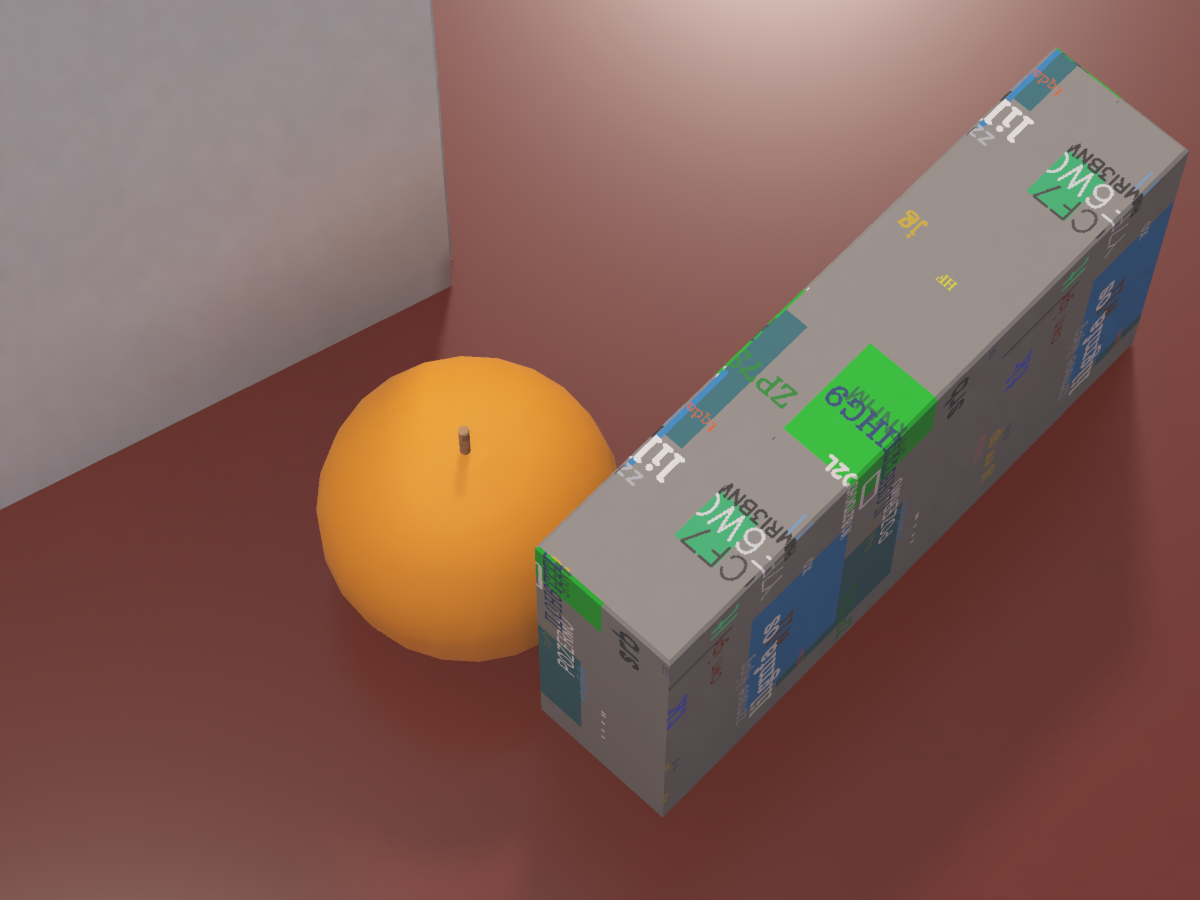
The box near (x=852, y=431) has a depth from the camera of 31 inches.
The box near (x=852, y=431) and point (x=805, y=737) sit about 4 inches from each other.
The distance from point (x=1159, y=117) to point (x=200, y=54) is 11 inches.
